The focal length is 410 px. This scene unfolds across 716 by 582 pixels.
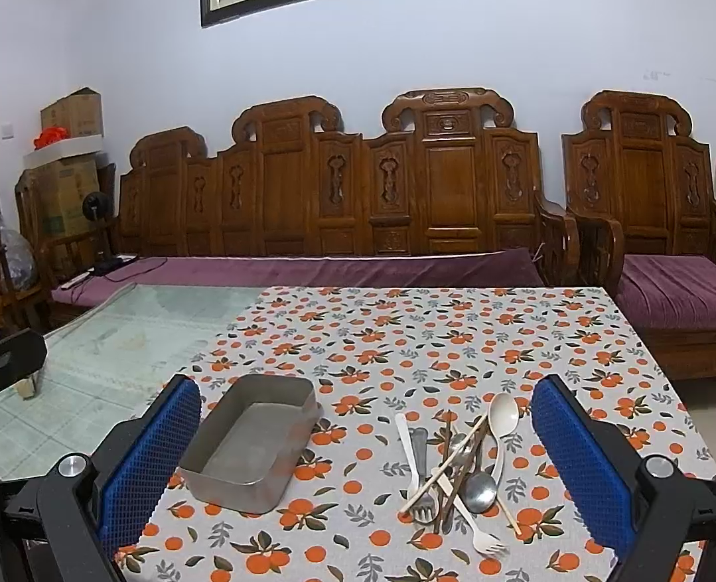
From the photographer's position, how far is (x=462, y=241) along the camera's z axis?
5.007ft

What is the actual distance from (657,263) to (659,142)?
510mm

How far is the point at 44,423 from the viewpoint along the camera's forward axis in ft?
1.770

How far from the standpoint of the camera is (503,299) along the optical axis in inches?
34.11

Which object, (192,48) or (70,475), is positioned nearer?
(70,475)

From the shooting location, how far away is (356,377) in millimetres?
655

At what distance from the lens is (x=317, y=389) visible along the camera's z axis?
63.1cm

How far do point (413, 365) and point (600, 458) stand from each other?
60.3cm

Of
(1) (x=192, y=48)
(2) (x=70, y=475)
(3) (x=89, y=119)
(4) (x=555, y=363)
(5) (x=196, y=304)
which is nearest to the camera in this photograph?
(2) (x=70, y=475)

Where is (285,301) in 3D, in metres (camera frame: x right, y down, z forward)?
(-0.174, 0.026, 0.968)

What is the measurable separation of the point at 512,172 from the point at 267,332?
3.696ft

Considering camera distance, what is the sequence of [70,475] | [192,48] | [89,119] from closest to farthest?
[70,475] → [192,48] → [89,119]

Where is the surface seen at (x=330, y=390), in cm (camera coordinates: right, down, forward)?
(-4.2, 15.5, 62.4)

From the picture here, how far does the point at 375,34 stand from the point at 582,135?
3.054 feet

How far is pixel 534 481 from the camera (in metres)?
0.403

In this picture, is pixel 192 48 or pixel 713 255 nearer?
pixel 713 255

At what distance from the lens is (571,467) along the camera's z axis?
0.291 feet

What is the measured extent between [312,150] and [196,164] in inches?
24.36

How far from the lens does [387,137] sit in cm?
155.9

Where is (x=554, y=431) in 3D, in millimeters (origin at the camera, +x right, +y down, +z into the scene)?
(55, 40, 101)

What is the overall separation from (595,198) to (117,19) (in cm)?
265.7

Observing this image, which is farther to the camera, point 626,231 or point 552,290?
point 626,231

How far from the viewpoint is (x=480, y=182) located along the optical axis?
1483 millimetres
